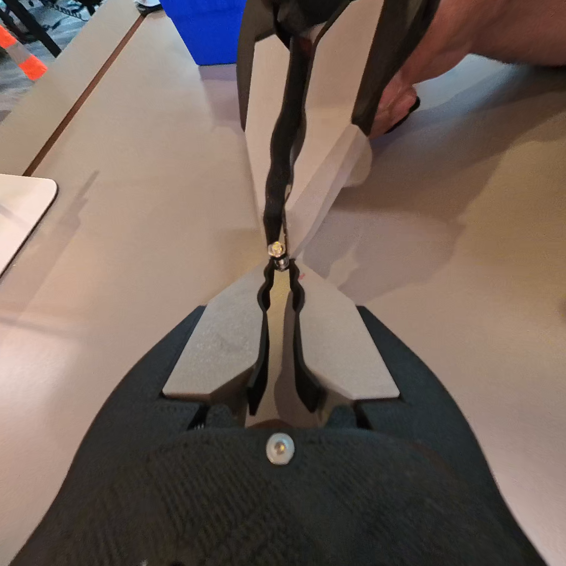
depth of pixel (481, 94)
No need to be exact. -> Pixel (481, 94) lies at roughly 20 cm from the camera.
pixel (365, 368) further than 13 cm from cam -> No.
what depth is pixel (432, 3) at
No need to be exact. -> Seen from the camera, pixel (432, 3) lies at a depth of 8 cm.
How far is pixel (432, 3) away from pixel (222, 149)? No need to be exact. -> The distance from pixel (432, 3) to pixel (222, 149) is 21 cm.
